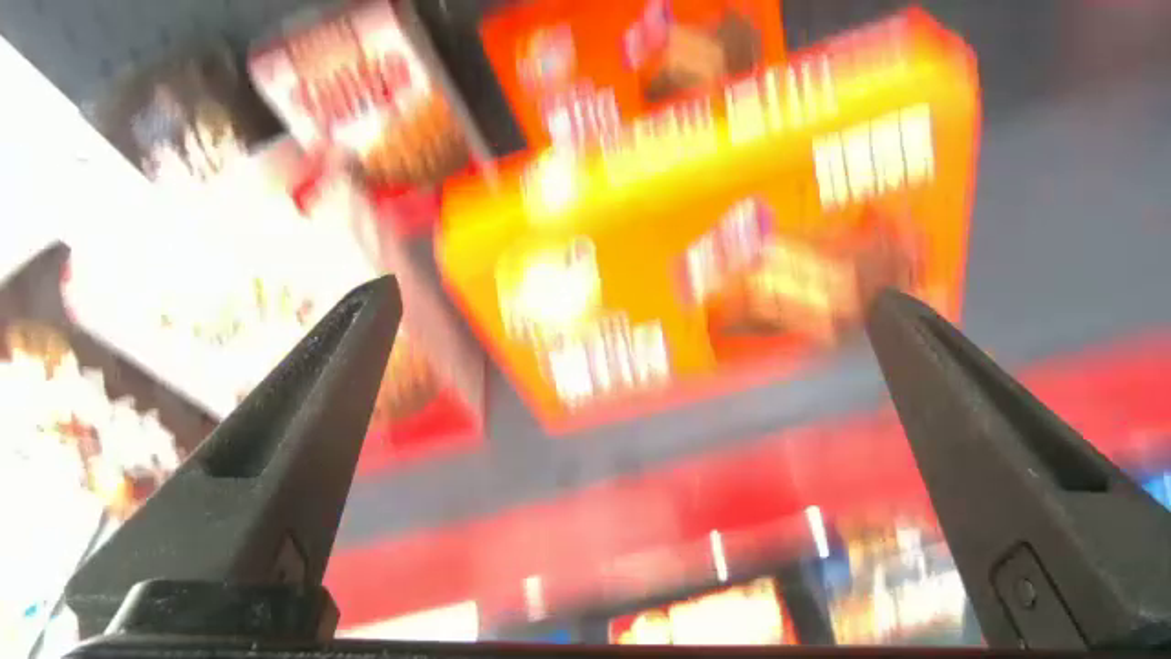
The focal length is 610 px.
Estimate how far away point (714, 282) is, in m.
0.213
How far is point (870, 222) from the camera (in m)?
0.198
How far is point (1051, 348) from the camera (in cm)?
21.2
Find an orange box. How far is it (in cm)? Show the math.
Pixel: (591, 63)
Endpoints: (498, 77), (782, 48)
Size in pixels = sqrt((782 - 498)^2 + (77 - 48)^2) = 285 px
Actual size: about 17.7 cm
Depth = focal length * actual size / size in pixels = 610 * 17.7 / 285 = 37.9 cm
